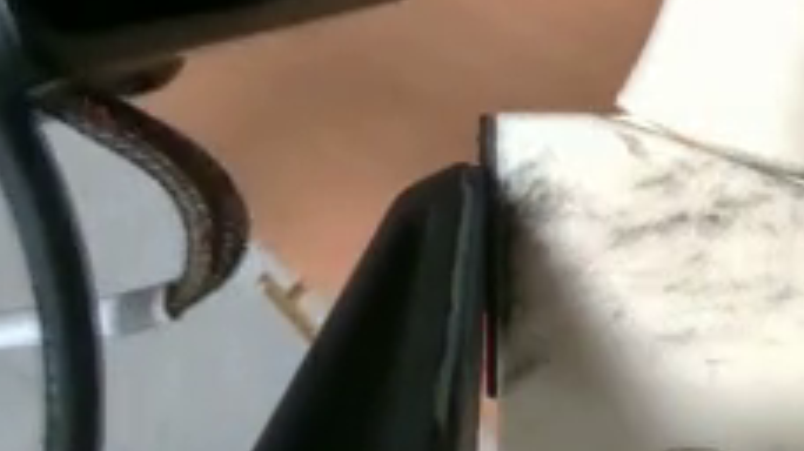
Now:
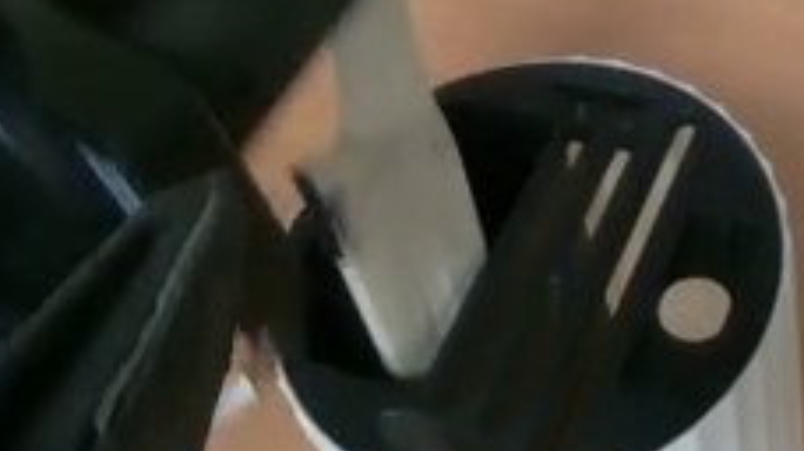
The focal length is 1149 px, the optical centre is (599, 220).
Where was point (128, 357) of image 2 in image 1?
on the gripper
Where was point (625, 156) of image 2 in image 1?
out of view
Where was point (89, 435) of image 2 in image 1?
on the gripper
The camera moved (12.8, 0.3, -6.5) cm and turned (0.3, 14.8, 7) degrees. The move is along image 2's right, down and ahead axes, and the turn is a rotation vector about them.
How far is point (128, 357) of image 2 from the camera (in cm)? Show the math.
Match in image 1: it moves with the camera, so can't triangulate
Estimated depth ≈ 9.2 cm
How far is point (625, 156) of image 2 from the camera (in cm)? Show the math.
Match in image 1: out of view, so can't triangulate
Estimated depth ≈ 33.8 cm
